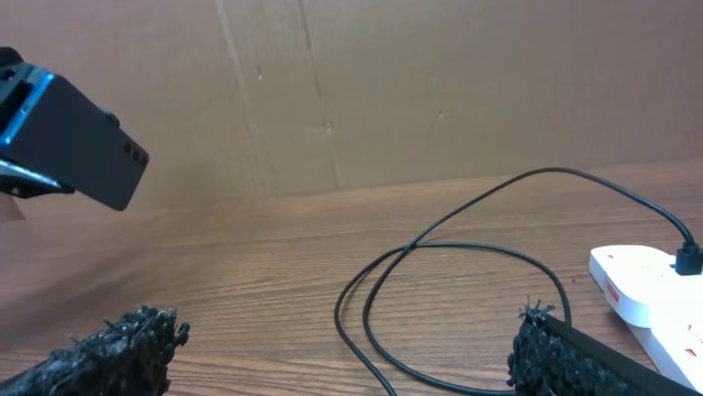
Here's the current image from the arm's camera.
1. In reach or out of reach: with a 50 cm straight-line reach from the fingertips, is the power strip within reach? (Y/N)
Y.
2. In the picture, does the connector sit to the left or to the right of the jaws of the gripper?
Right.
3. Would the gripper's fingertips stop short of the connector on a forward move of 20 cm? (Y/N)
N.
